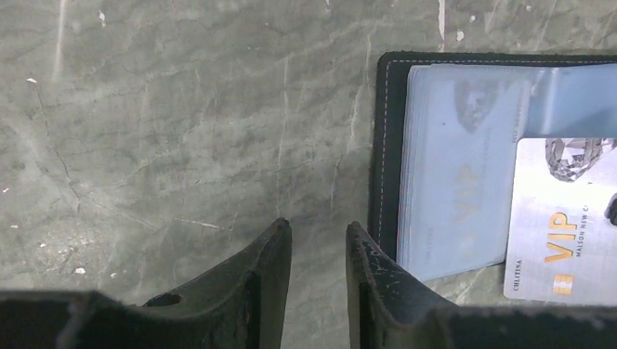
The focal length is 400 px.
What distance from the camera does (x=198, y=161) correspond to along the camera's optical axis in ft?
0.499

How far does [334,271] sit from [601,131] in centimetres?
14.6

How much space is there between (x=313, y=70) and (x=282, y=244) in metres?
0.069

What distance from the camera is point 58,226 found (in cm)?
14.6

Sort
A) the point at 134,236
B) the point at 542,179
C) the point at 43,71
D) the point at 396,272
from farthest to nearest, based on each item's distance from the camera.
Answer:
the point at 542,179 > the point at 134,236 > the point at 43,71 > the point at 396,272

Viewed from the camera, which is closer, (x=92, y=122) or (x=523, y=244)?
(x=92, y=122)

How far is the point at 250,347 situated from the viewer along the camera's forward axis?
0.260 feet

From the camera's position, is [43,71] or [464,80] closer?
[43,71]

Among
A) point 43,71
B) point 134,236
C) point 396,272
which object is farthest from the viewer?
point 134,236

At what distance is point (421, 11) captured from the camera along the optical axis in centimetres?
15.8

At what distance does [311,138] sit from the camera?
0.527ft

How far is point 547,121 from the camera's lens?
175mm

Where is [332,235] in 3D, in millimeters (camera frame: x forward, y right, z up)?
(174, 11, -27)

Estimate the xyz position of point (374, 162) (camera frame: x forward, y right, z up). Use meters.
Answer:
(0.169, 0.028, 0.005)

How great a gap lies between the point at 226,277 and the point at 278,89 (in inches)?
3.28

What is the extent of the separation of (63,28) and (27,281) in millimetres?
89

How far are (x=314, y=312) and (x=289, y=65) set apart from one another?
0.109 metres

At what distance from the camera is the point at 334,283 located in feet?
0.595

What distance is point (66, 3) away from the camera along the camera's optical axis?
0.129m

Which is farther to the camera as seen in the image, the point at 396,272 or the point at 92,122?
the point at 92,122

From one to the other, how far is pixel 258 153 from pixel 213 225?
0.110 feet

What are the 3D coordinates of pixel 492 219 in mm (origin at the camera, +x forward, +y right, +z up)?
(182, 86, -21)

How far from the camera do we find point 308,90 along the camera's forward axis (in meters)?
0.155
